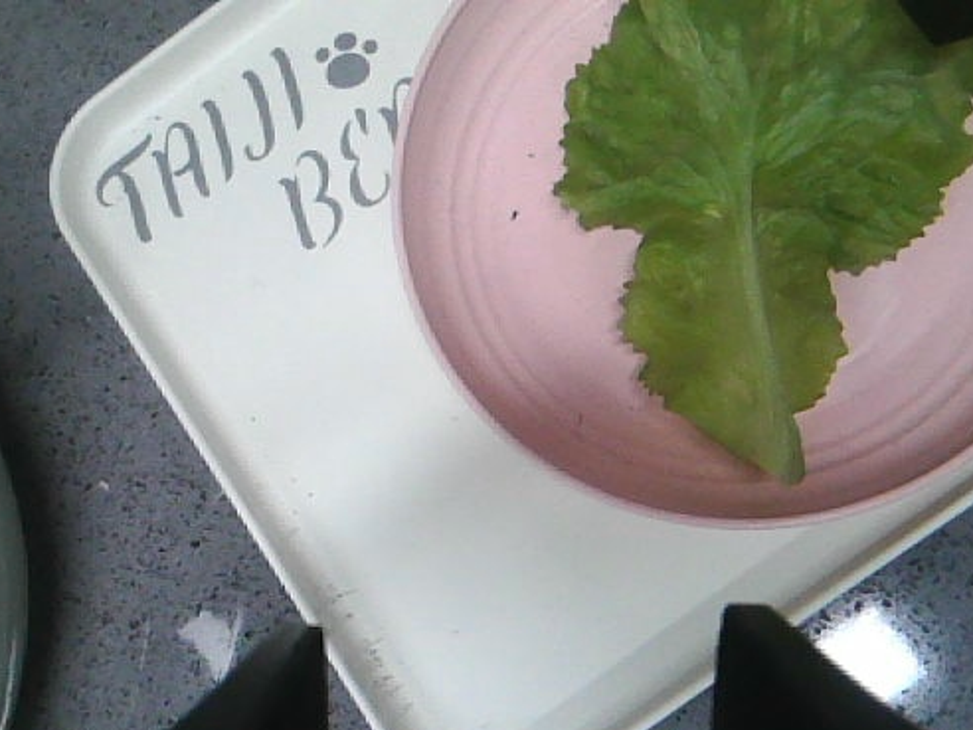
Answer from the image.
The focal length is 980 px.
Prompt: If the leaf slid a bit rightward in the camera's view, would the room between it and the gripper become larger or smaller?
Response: Larger

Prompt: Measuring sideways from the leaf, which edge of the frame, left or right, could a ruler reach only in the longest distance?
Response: Left

